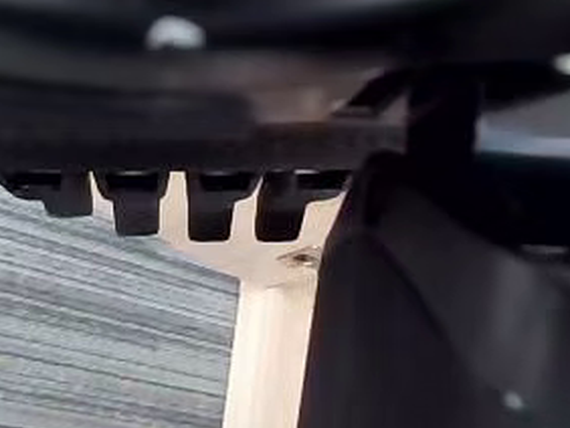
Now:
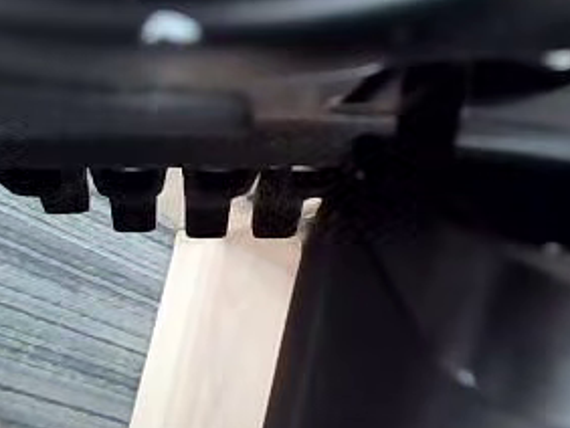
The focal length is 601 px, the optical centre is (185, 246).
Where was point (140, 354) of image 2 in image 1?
[219, 397]
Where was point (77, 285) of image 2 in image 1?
[156, 343]
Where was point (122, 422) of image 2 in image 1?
out of view
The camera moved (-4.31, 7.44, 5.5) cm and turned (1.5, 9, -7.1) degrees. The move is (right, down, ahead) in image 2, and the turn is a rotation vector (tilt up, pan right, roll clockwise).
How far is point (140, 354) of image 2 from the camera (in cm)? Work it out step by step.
Same point in image 1: (219, 397)
Lens distortion: small
Without the rotation = (219, 397) rotated by (-1.5, -9, 7.1) degrees = (104, 412)
Disparity in y = 412 - 354 = 58 px
Pixels from centre = 412 - 246 = 166 px
Depth = (focal length · move down - pixels from centre · move ahead) / disparity = (601 · 7.44 - 166 · 5.5) / 58 = (4471.44 - 913) / 58 = 3558.44 / 58 = 61.4 cm
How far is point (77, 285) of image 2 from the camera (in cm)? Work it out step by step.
Same point in image 1: (156, 343)
Lens distortion: small
Without the rotation = (156, 343) rotated by (-1.5, -9, 7.1) degrees = (47, 351)
Disparity in y = 351 - 285 = 66 px
Pixels from centre = 351 - 246 = 105 px
Depth = (focal length · move down - pixels from centre · move ahead) / disparity = (601 · 7.44 - 105 · 5.5) / 66 = (4471.44 - 577.5) / 66 = 3893.94 / 66 = 59.0 cm
